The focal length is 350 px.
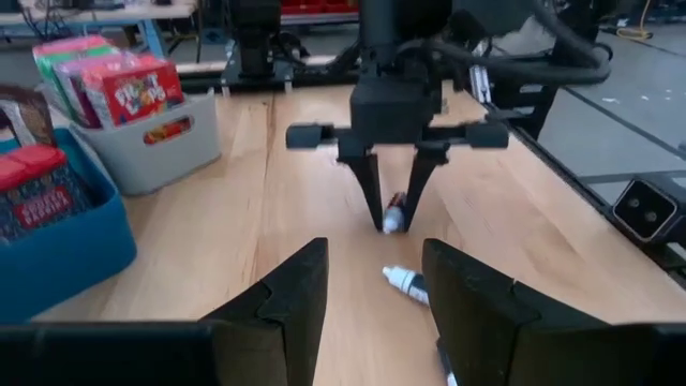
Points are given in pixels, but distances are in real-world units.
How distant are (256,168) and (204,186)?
0.204 ft

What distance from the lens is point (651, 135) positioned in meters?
2.114

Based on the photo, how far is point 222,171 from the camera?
40.9cm

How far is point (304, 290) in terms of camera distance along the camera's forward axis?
2.92 inches

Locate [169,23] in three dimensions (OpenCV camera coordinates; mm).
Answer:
(-912, -898, 1782)

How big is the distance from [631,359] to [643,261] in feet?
1.128

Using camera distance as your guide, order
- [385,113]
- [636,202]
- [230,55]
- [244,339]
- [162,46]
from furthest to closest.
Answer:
[162,46]
[230,55]
[636,202]
[385,113]
[244,339]

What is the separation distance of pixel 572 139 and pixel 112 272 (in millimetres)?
2427

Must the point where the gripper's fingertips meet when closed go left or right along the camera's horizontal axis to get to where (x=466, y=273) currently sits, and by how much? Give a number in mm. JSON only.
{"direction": "right", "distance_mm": 17}

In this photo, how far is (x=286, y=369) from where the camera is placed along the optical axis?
0.206 ft

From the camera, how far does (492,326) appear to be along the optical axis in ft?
0.214

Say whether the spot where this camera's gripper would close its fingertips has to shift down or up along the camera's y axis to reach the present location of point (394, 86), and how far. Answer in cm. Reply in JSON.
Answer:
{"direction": "up", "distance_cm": 10.1}

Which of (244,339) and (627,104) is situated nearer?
(244,339)

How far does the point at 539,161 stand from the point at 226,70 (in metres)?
0.534

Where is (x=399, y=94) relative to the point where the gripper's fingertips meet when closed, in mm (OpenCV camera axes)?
(28, -92, 139)

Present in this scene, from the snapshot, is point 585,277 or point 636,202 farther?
point 636,202

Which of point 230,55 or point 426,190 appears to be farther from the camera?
point 230,55

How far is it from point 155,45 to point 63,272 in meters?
2.085

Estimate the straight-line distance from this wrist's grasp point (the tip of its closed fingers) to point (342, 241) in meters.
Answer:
0.207

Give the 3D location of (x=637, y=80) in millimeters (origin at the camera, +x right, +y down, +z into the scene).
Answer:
(2411, -956, 2841)

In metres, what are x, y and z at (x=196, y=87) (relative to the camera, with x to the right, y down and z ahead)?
(-0.261, -0.190, 0.603)

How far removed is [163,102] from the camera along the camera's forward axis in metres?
0.353

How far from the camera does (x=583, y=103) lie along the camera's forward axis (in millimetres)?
2526

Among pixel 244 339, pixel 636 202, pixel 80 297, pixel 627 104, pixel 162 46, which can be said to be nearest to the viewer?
pixel 244 339

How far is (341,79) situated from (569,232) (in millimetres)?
446

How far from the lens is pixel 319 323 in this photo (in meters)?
0.093

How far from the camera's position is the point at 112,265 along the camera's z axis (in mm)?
280
